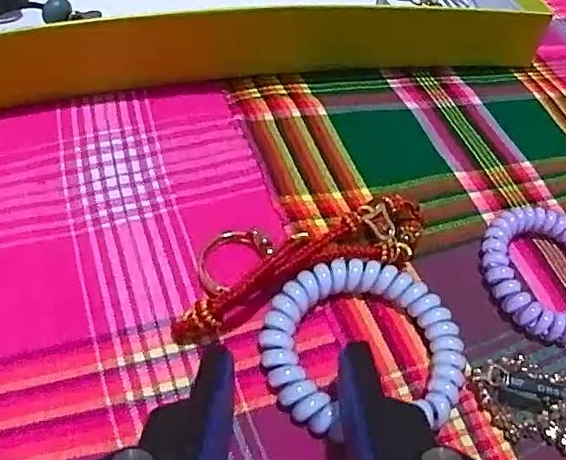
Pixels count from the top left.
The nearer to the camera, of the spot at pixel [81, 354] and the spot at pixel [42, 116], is the spot at pixel [81, 354].
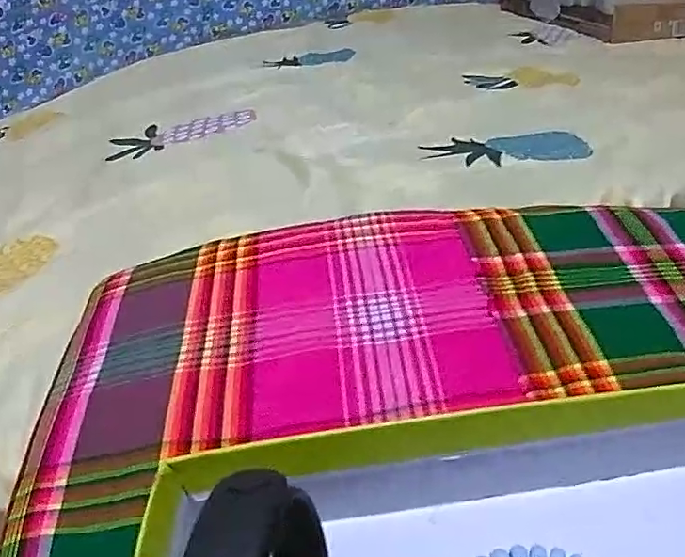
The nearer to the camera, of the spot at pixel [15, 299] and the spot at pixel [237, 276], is the spot at pixel [237, 276].
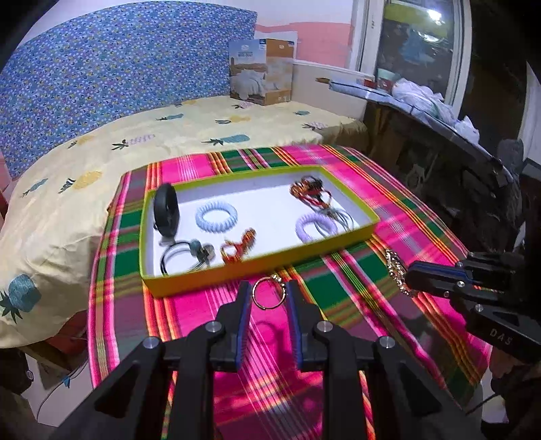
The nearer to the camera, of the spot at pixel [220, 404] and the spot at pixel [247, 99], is the spot at pixel [220, 404].
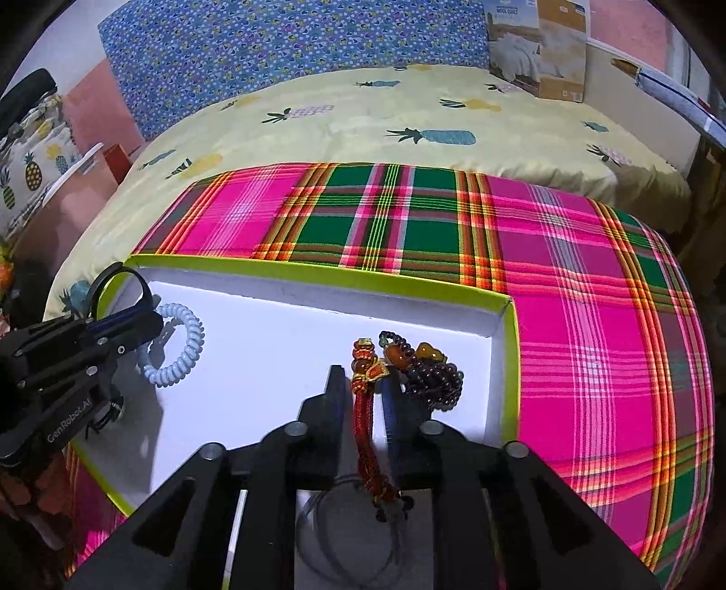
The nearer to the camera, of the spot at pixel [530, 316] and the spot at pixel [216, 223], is the spot at pixel [530, 316].
